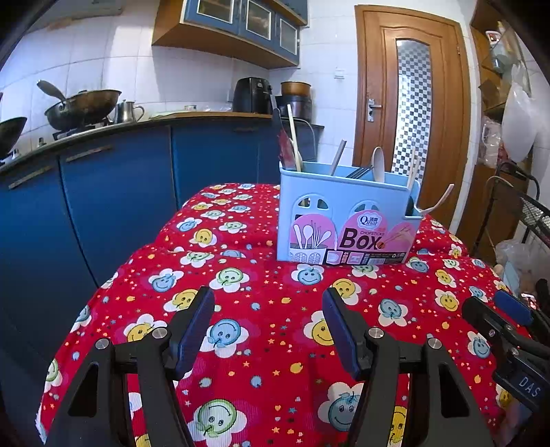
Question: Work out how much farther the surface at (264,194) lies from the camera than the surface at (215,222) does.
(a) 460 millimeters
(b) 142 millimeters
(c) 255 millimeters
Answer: b

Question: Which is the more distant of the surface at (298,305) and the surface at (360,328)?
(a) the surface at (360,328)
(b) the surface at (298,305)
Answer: b

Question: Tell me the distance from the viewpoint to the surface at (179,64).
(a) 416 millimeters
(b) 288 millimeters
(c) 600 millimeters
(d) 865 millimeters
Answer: d

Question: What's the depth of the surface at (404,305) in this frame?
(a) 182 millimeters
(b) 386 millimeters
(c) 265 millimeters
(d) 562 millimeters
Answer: a

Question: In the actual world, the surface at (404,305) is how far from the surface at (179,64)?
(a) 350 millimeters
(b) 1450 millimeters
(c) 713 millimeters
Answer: b

